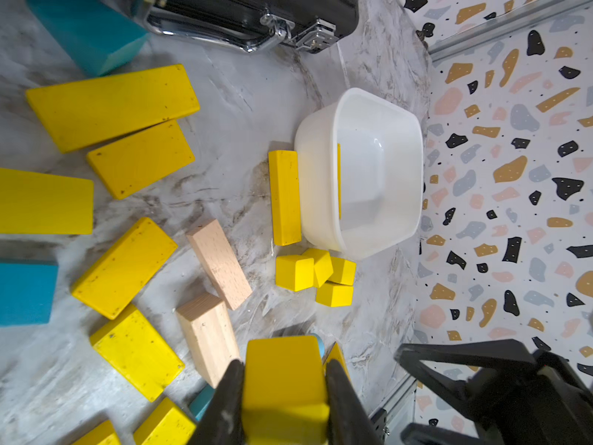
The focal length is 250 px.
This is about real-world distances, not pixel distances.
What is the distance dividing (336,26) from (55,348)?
1.033 feet

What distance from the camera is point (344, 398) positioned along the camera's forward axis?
7.1 centimetres

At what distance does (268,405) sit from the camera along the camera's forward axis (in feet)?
0.248

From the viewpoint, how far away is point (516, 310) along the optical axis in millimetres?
551

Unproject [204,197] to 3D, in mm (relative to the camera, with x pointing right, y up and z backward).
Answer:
(-77, 19, -205)

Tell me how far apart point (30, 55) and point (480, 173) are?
0.735m

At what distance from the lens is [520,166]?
0.558m

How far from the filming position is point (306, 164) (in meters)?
0.258

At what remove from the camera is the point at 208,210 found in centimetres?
20.8

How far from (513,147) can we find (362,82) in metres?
0.413

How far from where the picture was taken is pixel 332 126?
0.747ft

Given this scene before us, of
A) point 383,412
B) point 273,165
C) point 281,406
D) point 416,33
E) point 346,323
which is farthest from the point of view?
point 416,33

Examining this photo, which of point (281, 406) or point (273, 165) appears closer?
point (281, 406)

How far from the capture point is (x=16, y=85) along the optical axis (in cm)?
12.7

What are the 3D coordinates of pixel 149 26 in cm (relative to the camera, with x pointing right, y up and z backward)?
(-9.5, 11.9, -16.2)

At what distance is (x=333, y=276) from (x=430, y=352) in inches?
6.13

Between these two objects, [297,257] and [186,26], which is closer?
[186,26]

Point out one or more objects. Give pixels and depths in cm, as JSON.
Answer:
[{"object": "yellow bar", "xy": [284, 197], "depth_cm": 25.4}, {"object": "yellow block", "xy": [283, 388], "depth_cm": 8.0}]
